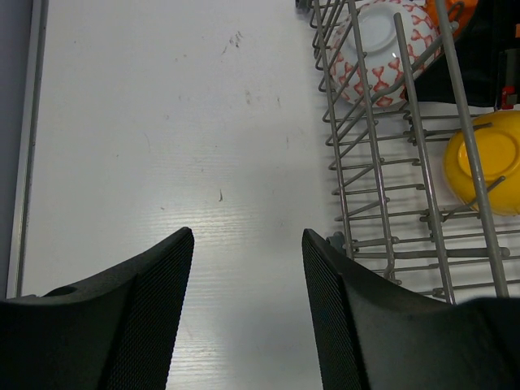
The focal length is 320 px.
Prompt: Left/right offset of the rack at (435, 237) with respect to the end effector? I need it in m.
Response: Right by 0.11 metres.

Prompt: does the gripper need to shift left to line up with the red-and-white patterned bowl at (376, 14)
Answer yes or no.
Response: No.

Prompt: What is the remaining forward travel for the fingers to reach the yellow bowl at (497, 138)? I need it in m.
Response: 0.15 metres.

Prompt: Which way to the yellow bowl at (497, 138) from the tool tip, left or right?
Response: Right.

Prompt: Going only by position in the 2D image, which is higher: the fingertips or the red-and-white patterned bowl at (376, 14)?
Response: The red-and-white patterned bowl at (376, 14).

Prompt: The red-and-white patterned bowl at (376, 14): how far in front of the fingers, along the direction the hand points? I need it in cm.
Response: 26 centimetres.

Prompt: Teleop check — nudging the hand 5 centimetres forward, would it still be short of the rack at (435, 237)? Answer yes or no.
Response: No.

